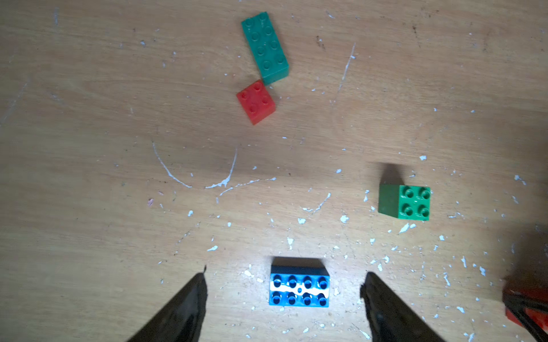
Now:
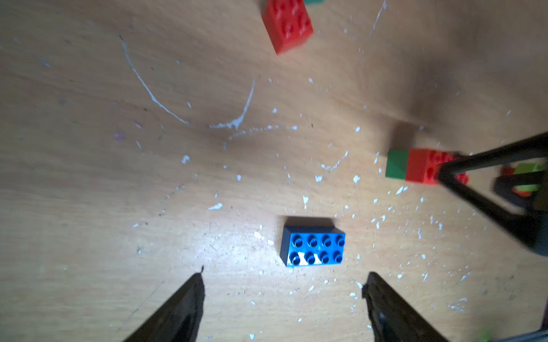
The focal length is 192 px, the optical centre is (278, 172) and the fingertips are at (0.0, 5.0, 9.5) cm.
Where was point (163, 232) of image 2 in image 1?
[177, 268]
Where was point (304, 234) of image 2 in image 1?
[284, 275]
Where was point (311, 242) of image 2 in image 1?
[290, 283]
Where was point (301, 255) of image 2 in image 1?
[283, 295]
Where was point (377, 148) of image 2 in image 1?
[365, 186]
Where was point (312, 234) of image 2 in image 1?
[293, 275]
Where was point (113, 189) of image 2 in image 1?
[147, 237]
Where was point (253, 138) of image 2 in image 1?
[239, 192]
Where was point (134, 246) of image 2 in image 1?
[159, 277]
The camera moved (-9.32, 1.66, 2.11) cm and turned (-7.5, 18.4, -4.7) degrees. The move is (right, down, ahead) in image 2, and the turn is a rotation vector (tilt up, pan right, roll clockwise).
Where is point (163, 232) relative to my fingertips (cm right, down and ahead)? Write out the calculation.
In image 1: (177, 268)
Lens distortion: small
Corrected for the turn = (177, 268) rotated by (7.5, -18.4, 4.7) degrees = (80, 246)
Parallax in x = 80 - 163 = -83 px
Pixels from centre = 80 - 278 = -198 px
Depth = (focal length × move right - pixels from centre × move ahead) / parallax = (192 × (-9.32) - (-198) × 2.11) / (-83) = (-1789.44 - (-417.78)) / (-83) = -1371.66 / (-83) = 16.5 cm
Right of the camera ≈ -9.9 cm
Down from the camera ≈ 4.9 cm
From the fingertips = (right, down, depth) - fingertips = (-9.9, 4.9, 16.5) - (0.0, 5.0, 9.5) = (-9.9, -0.1, 7.0) cm
Between the fingers? no
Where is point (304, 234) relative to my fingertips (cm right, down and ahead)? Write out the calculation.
In image 1: (284, 275)
Lens distortion: small
Corrected for the turn = (284, 275) rotated by (7.5, -18.4, 4.7) degrees = (215, 246)
Parallax in x = 215 - 304 = -89 px
Pixels from centre = 215 - 278 = -63 px
Depth = (focal length × move right - pixels from centre × move ahead) / parallax = (192 × (-9.32) - (-63) × 2.11) / (-89) = (-1789.44 - (-132.93)) / (-89) = -1656.51 / (-89) = 18.6 cm
Right of the camera ≈ 2.5 cm
Down from the camera ≈ 5.7 cm
From the fingertips = (right, down, depth) - fingertips = (2.5, 5.7, 18.6) - (0.0, 5.0, 9.5) = (2.5, 0.7, 9.1) cm
Between the fingers? no
